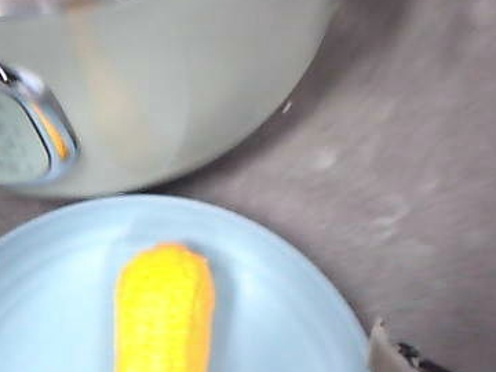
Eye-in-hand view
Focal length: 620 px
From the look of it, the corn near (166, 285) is 246 mm from the camera.
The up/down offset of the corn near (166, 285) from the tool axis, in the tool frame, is 37 mm down.
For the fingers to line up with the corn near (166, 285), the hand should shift 3 mm to the right.
